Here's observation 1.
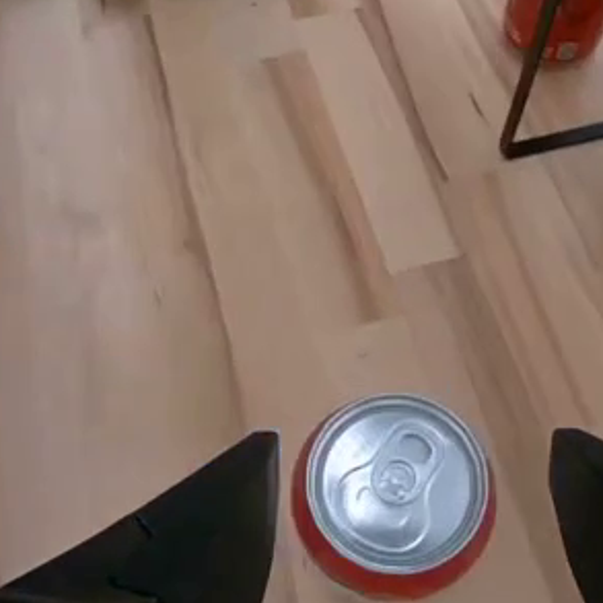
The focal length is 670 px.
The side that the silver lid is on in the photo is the right.
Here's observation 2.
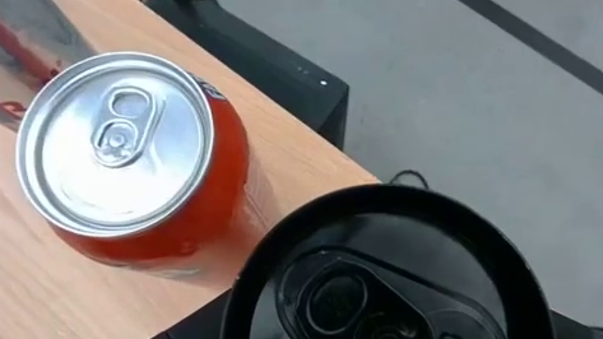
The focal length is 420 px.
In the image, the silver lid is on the left.
